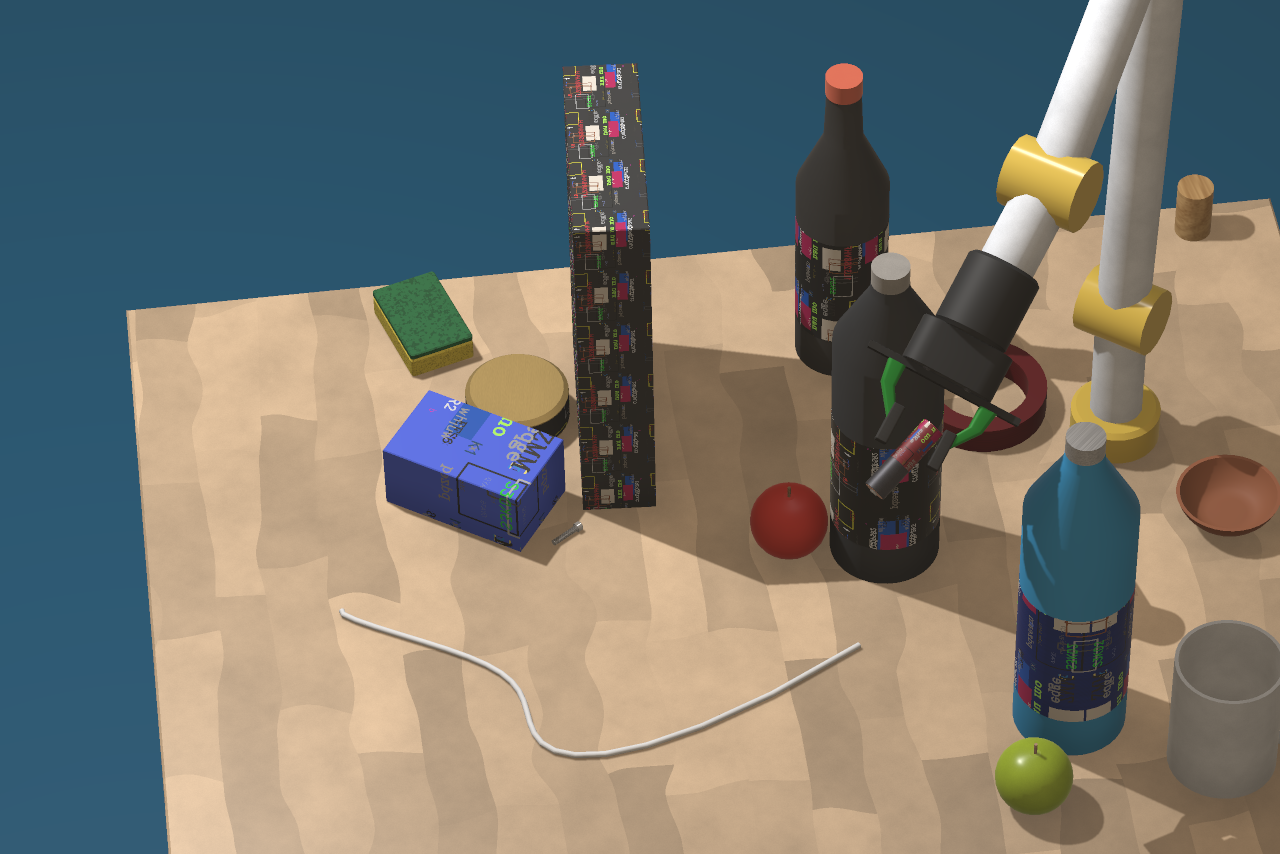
- The bottle at pixel <1076, 598> is how far from the camera? In m, please. Digits only.
= 3.97
- How far does the battery at pixel <903, 459> lie from the point of view of this shot? In m, please. Digits only.
= 3.90
- Report the depth value at the surface at <275, 750>. In m, please. Digits only.
= 4.12
- Please report the distance between the lens and the surface at <827, 321>. In m, please. Digits only.
= 4.35
